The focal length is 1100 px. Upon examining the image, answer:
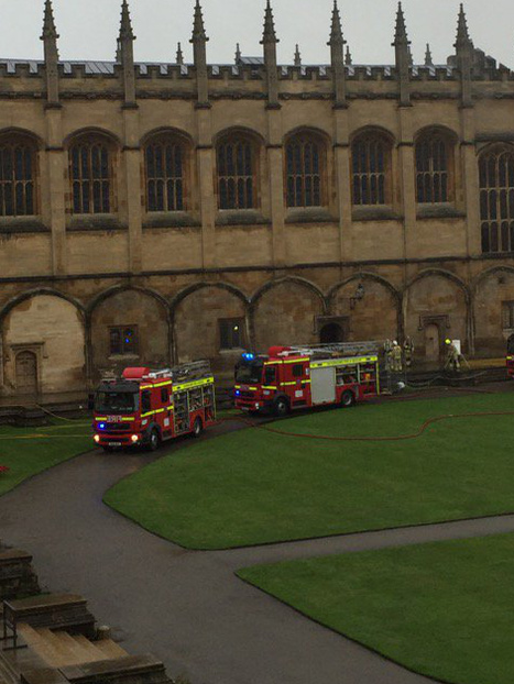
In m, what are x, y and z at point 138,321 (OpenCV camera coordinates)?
(-5.16, -0.89, 47.67)

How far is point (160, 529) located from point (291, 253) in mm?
26649

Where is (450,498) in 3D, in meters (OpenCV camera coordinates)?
(4.72, 3.81, 27.51)

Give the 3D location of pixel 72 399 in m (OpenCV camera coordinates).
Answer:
(-7.66, 2.39, 45.55)

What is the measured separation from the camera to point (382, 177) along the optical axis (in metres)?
52.4

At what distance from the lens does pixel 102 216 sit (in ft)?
156

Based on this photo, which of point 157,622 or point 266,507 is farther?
point 266,507

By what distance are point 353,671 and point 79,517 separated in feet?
38.6

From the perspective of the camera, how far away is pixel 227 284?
4897 cm

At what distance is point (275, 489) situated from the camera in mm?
28897

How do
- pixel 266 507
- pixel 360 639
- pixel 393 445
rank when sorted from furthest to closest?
1. pixel 393 445
2. pixel 266 507
3. pixel 360 639

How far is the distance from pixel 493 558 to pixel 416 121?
3367cm

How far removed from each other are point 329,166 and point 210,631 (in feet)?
116

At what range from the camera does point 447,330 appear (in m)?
53.1

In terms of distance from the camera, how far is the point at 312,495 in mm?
28204

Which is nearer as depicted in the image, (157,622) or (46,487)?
(157,622)

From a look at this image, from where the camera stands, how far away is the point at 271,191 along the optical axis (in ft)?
164

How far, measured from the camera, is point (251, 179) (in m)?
50.1

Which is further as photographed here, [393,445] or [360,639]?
[393,445]

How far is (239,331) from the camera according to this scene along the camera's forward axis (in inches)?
1952

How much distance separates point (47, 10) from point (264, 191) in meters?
12.6

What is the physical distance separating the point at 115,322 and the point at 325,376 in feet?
32.9

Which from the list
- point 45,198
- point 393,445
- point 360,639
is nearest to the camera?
point 360,639
